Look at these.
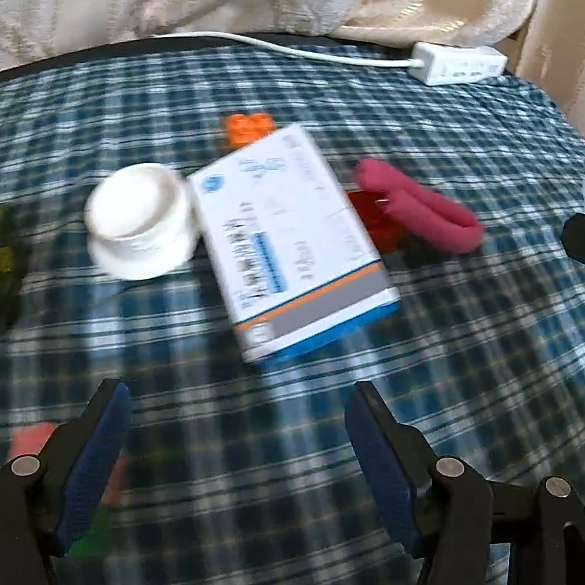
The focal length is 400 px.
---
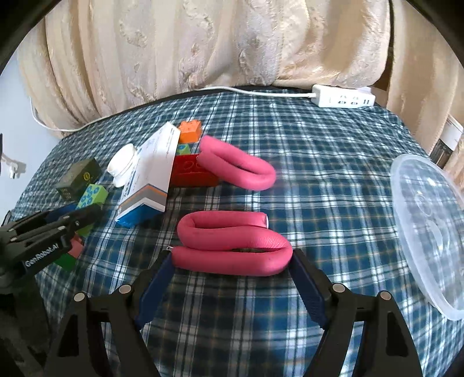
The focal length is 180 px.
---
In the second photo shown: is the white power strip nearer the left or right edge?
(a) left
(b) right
(b) right
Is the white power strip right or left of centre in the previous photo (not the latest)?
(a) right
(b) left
(a) right
